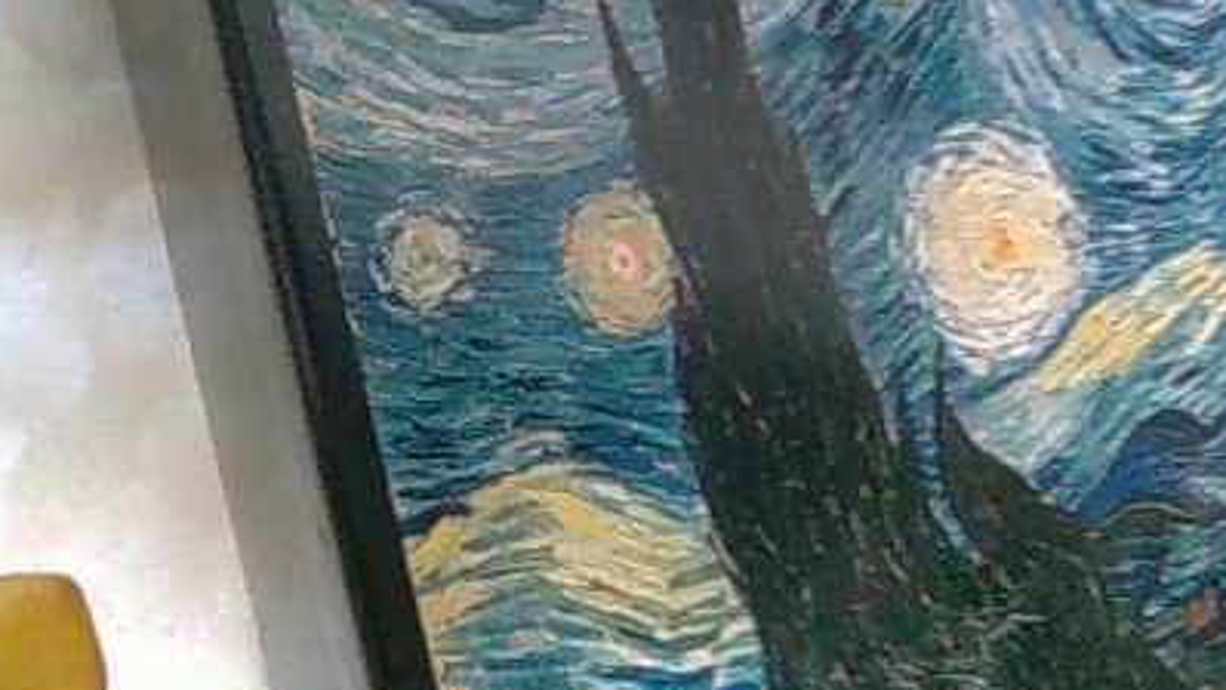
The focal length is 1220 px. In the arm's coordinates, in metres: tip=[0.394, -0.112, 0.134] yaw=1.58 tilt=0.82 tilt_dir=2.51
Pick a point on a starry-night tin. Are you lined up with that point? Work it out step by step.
Starry-night tin: at (873, 201)
Going straight down, the gripper lands at: (530, 594)
Gap right in the picture ≈ 0.042 m
Gap up in the picture ≈ 0.044 m
Picture right, in the arm's axes = (cos(yaw), sin(yaw)) = (cos(1.58), sin(1.58)) = (-0.009, 1.000)
Picture up, in the arm's axes = (-sin(yaw), cos(yaw)) = (-1.000, -0.009)
Move = gap right × picture right + gap up × picture up = 0.042 × (-0.009, 1.000) + 0.044 × (-1.000, -0.009) = (-0.044, 0.042) m
Target = tip + move = (0.394, -0.112) + (-0.044, 0.042) = (0.350, -0.070) m
Distance to move = √((-0.044)² + 0.042²) = 0.061 m
Lined up (within 0.02 m)? 0.061 ≥ 0.02, so no
